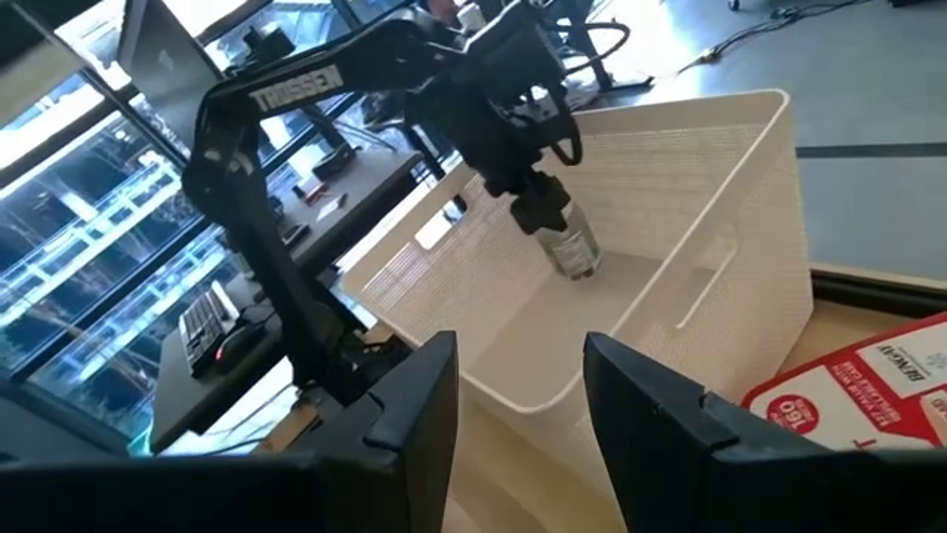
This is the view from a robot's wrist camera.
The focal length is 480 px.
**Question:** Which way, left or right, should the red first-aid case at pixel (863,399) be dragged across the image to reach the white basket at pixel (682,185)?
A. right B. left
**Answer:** B

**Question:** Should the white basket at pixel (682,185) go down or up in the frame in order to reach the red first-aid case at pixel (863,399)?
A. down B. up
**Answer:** A

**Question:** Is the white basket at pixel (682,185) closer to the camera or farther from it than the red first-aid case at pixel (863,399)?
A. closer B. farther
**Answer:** B

